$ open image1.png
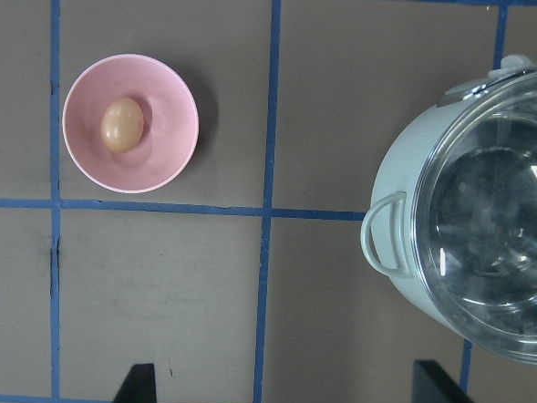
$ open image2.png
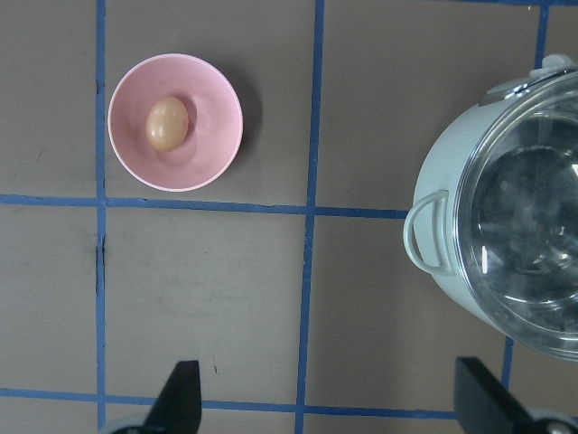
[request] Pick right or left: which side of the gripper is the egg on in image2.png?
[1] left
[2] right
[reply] 1
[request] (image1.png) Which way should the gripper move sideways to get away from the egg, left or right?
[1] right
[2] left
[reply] 1
